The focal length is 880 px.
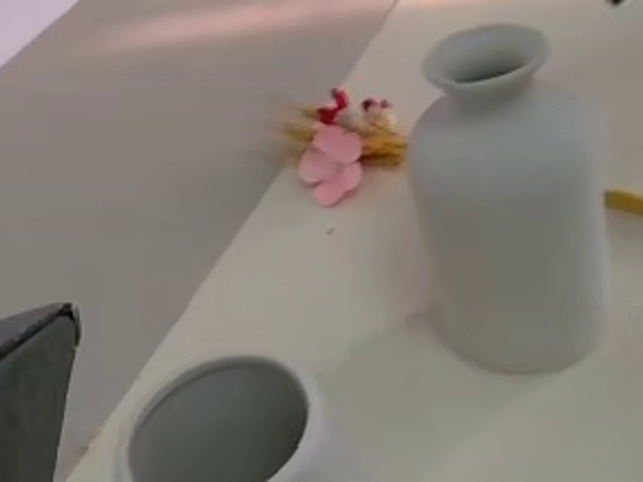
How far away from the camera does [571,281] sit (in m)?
0.355

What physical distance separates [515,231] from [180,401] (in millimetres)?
156

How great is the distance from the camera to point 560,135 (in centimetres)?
32.7

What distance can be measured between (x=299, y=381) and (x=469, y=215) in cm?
13.4

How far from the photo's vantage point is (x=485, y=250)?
0.340 metres

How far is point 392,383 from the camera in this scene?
39.5 centimetres

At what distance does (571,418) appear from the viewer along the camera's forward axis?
355mm

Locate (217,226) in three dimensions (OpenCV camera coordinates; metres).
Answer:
(-0.063, -0.008, 0.532)

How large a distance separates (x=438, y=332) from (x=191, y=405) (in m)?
0.196

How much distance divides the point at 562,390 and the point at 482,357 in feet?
0.116

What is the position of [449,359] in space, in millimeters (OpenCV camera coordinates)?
(58, 54, 396)

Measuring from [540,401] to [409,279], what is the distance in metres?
0.103

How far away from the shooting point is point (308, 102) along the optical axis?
0.630m

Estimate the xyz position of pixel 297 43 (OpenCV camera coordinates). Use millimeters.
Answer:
(-20, -164, 730)

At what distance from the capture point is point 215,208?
54.8cm

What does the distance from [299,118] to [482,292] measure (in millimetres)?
292

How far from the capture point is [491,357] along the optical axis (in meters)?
0.375

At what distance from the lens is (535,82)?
32.8 cm
